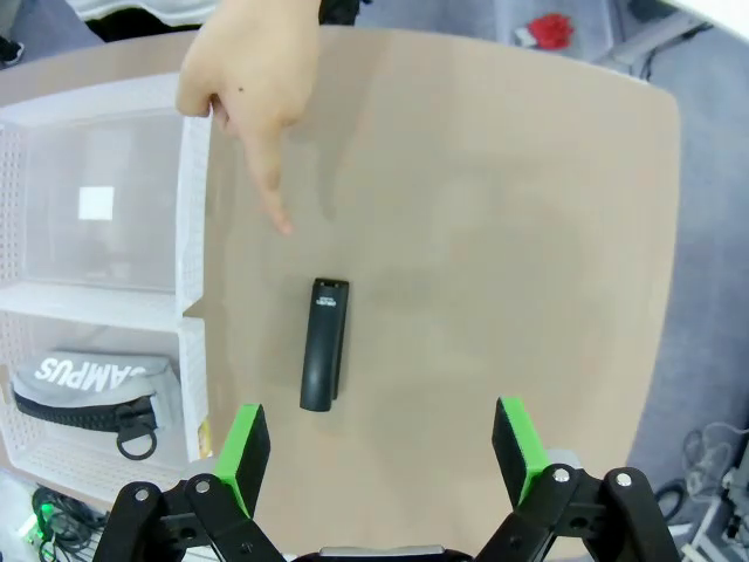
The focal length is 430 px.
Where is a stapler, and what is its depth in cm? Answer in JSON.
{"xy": [325, 342], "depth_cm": 36.1}
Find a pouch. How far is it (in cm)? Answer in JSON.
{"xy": [81, 378], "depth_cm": 37.2}
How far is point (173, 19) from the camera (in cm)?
38.1
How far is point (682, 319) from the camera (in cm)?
129.0
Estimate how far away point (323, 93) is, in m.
0.368
